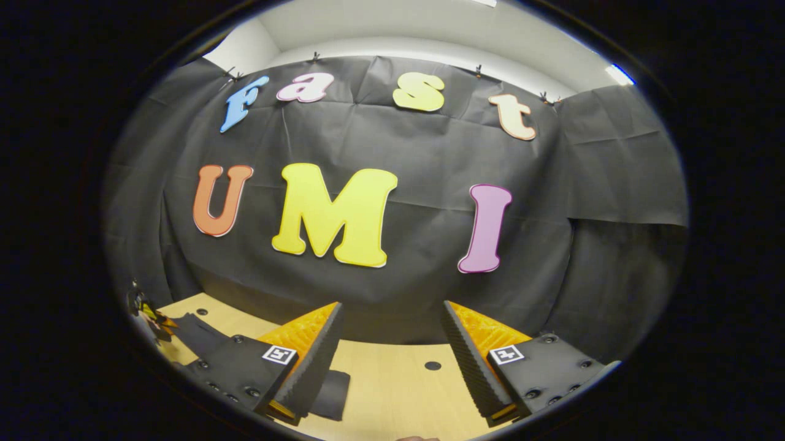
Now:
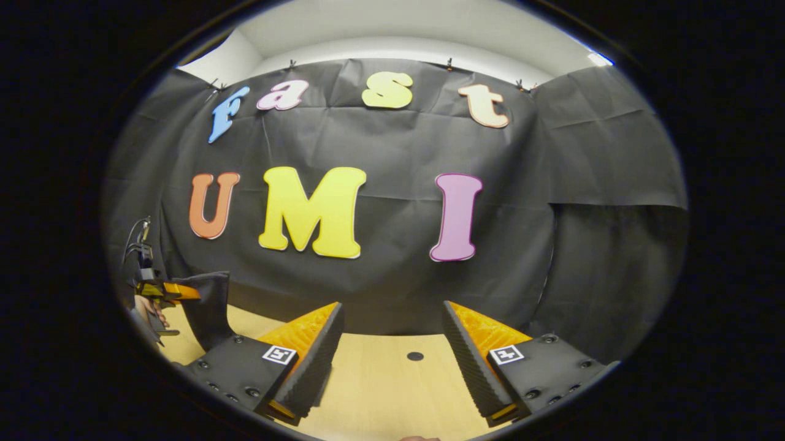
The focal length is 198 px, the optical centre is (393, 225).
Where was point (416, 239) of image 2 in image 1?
[445, 250]
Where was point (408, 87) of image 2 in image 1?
[440, 90]
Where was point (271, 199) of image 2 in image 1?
[290, 198]
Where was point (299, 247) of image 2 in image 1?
[318, 253]
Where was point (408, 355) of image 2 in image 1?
[426, 364]
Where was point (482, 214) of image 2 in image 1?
[509, 227]
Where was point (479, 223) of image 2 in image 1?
[506, 235]
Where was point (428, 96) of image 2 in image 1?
[459, 102]
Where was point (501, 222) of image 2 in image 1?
[525, 235]
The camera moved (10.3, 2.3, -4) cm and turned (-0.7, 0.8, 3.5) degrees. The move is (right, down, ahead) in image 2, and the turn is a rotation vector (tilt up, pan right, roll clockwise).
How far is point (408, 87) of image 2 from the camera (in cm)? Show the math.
Match in image 1: (440, 90)
Lens distortion: too large to triangulate
Depth by eye ≈ 87.0 cm
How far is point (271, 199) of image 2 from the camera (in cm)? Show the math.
Match in image 1: (290, 198)
Lens distortion: too large to triangulate
Depth by eye ≈ 75.6 cm
